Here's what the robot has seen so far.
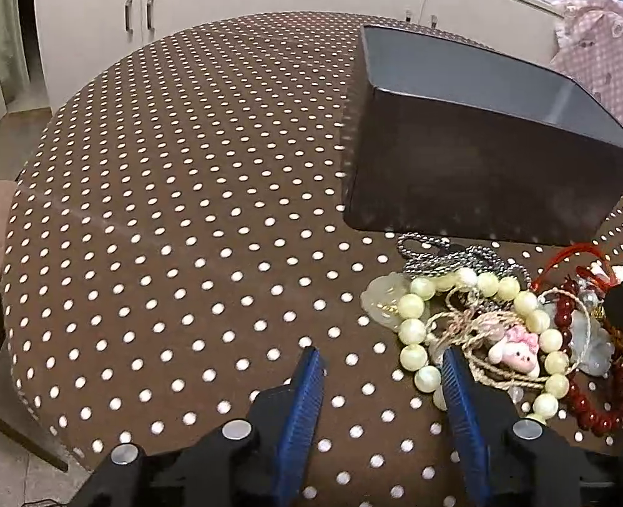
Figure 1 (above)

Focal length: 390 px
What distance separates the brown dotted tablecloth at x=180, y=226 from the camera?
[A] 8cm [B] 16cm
B

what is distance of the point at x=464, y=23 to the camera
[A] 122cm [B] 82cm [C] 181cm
B

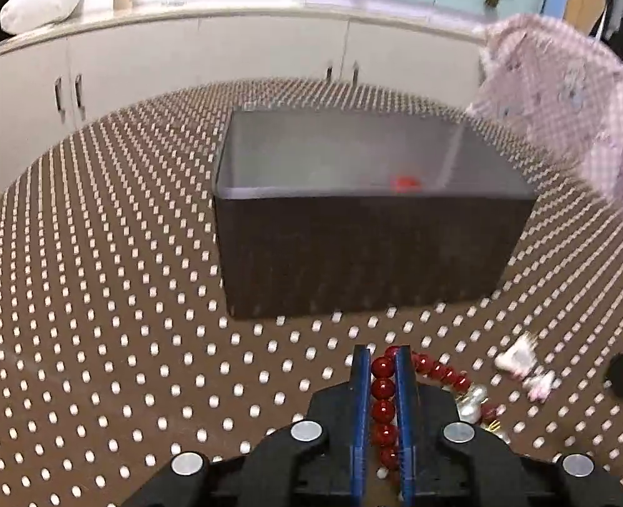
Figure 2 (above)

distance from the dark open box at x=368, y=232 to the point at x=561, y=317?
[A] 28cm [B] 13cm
B

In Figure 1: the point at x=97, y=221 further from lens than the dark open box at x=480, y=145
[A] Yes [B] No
A

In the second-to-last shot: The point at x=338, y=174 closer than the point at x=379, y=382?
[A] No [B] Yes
A

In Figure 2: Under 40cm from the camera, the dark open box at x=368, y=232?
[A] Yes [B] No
A

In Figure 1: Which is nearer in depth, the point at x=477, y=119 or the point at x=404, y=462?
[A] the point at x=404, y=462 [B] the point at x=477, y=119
A

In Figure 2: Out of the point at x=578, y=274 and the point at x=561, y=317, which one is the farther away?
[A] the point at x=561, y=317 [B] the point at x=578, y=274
B

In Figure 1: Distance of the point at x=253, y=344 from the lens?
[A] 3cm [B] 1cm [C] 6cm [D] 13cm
D

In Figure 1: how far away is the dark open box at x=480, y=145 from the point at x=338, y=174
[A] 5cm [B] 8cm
B

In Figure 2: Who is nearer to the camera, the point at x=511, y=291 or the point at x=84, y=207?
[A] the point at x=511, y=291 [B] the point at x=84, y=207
A

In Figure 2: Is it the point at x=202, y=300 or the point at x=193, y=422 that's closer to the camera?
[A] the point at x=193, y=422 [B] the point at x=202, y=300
A

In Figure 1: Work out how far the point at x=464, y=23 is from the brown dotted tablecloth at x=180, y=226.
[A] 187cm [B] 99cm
B

